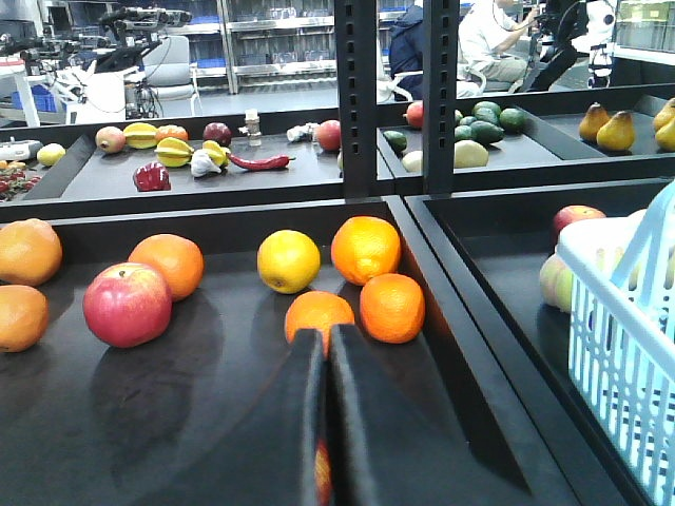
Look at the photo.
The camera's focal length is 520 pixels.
Of the two, the spot at (329, 131) and the spot at (397, 278), which is closest to the camera?
Answer: spot at (397, 278)
How much extra distance from the camera does the spot at (61, 257) have compared with the spot at (339, 401)? I need it in millimeters. Leave out the unit.
Answer: 677
Can you tell me which is farther away, the spot at (174, 123) or the spot at (173, 393)?
Answer: spot at (174, 123)
How far away from the viewer does the spot at (212, 190) sit? I need it in millimeters. Leave out the unit.
Answer: 913
Could you tell me how far apart the spot at (173, 393) and the spot at (339, 401) really are? I need it in millimeters. Leave out the unit.
Answer: 474
